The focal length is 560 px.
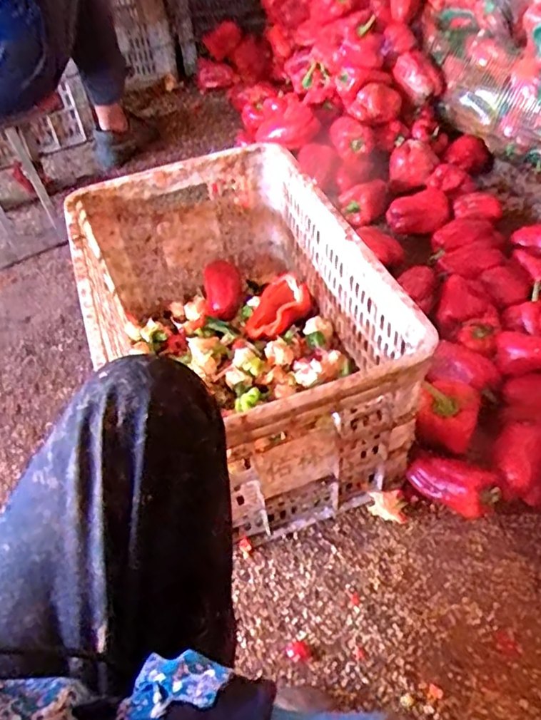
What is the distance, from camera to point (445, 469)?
778 mm

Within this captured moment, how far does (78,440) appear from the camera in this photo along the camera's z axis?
0.419 m

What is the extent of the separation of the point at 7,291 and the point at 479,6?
1.146 metres

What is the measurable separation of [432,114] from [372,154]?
0.195 metres

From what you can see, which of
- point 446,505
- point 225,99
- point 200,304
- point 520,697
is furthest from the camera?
point 225,99

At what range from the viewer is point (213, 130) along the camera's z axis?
1.677 meters

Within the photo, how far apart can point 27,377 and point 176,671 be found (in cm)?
81.0

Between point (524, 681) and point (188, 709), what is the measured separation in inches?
19.17

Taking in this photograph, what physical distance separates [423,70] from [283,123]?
1.118ft

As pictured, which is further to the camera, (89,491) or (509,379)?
(509,379)

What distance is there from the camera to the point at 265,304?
924 mm

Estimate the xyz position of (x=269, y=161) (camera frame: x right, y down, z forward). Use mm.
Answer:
(-2, -324, 918)

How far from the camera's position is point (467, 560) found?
2.370ft

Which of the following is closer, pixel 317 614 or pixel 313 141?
pixel 317 614

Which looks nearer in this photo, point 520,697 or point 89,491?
point 89,491

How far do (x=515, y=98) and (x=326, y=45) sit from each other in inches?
18.45

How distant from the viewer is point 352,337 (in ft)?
2.643

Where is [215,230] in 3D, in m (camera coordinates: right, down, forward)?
(-0.099, -0.235, 1.022)

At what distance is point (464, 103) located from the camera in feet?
3.968

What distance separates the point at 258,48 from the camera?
5.358ft

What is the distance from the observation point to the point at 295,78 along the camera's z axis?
1.399 m

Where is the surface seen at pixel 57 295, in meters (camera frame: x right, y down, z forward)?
(-0.471, -0.143, 1.246)

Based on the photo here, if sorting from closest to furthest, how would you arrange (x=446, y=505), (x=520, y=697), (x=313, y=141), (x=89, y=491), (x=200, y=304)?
(x=89, y=491), (x=520, y=697), (x=446, y=505), (x=200, y=304), (x=313, y=141)
